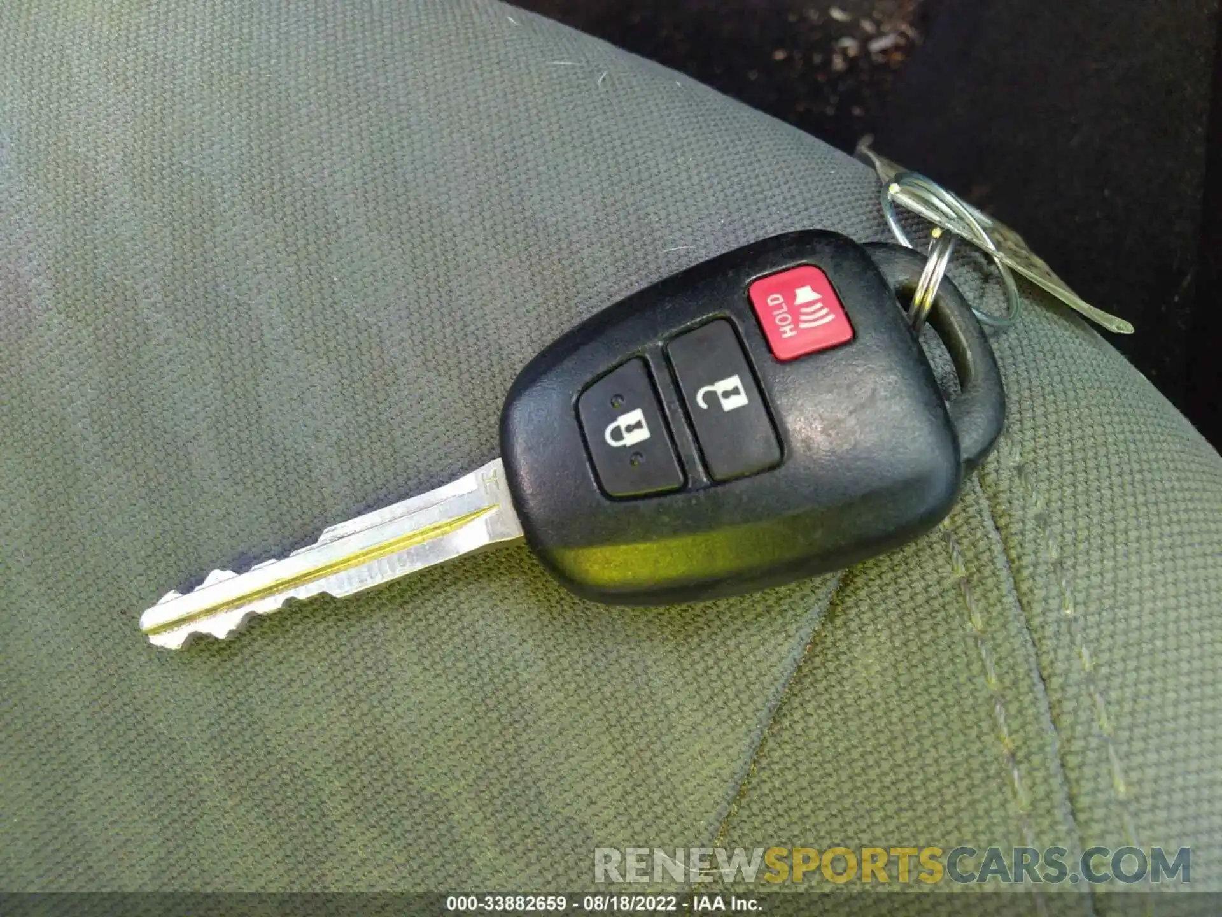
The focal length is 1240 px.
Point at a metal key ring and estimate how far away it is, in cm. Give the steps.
Location: (963, 218)
Opposite edges: (897, 175), (1021, 313)
Span in the image = √((1021 - 897)² + (313 - 175)²) = 186 px
Real span ≈ 2.3 cm
Distance from the camera = focal length · real span / span in the image = 1240 · 2.3 / 186 = 15.3 cm
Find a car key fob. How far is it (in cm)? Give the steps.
Location: (747, 426)
Opposite edges: (512, 495), (989, 349)
Span in the image = √((989 - 512)² + (495 - 349)²) = 499 px
Real span ≈ 5.7 cm
Distance from the camera = focal length · real span / span in the image = 1240 · 5.7 / 499 = 14.2 cm
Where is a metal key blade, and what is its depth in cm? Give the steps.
Location: (346, 558)
Opposite edges: (144, 631), (507, 499)
Span in the image = √((507 - 144)² + (631 - 499)²) = 386 px
Real span ≈ 4.9 cm
Distance from the camera = focal length · real span / span in the image = 1240 · 4.9 / 386 = 15.7 cm
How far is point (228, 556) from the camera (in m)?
0.165
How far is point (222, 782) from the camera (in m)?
0.161
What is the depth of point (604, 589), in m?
0.145
